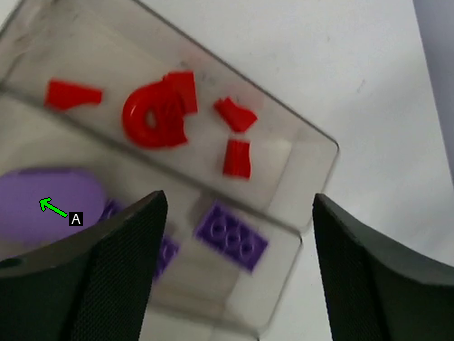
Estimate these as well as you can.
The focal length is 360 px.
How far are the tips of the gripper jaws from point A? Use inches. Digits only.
4.7
